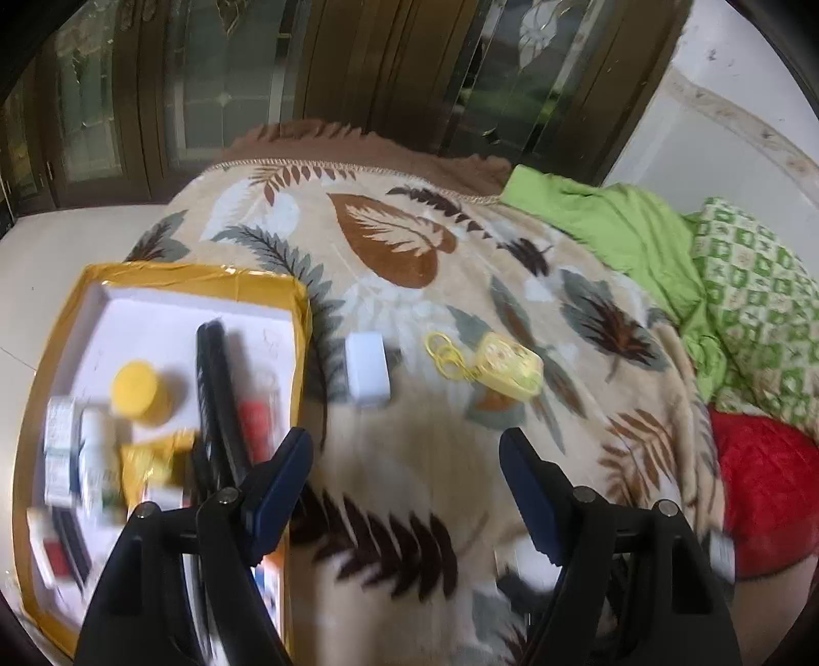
[request] Of the smaller white USB charger at 366,377 or the yellow keychain toy at 507,364, which would a right-moving sweep hit last?
A: the smaller white USB charger
B: the yellow keychain toy
[reply] B: the yellow keychain toy
[request] Copying the photo's arrangement of the yellow keychain toy at 507,364 and the smaller white USB charger at 366,377 onto a shelf, which side would the yellow keychain toy at 507,364 occupy, right or left?
A: left
B: right
[reply] B: right
